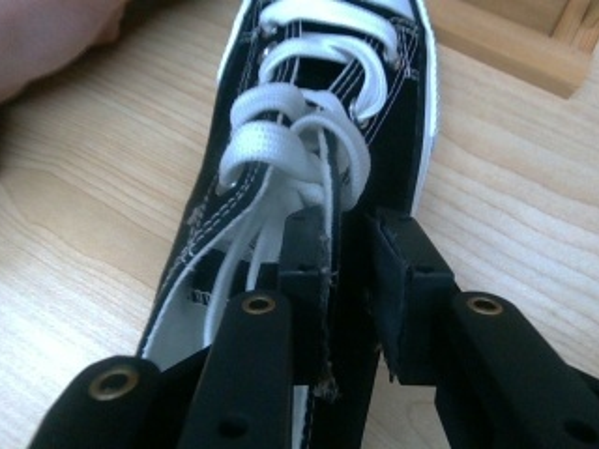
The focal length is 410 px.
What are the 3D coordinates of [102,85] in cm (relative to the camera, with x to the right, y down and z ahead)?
(-9.6, -6.8, 19.8)

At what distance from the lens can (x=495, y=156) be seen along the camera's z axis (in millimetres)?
183

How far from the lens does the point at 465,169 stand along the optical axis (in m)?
0.18

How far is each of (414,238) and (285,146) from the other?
35mm

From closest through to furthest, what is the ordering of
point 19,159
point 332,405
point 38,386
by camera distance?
point 332,405, point 38,386, point 19,159

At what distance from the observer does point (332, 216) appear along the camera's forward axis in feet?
0.31

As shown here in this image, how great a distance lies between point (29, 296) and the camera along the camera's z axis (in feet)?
0.54

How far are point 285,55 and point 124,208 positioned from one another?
10.0 centimetres

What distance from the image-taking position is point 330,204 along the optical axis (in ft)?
0.31

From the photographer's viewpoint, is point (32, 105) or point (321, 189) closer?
point (321, 189)

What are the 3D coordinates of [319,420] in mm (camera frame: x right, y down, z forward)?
(5, 45, 93)

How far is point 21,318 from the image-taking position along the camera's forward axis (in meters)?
0.16

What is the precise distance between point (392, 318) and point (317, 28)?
0.312 feet

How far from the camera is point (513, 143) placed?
0.606 ft

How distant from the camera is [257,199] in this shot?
0.10 metres

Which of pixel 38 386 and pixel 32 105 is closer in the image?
pixel 38 386

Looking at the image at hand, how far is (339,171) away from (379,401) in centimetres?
9.2
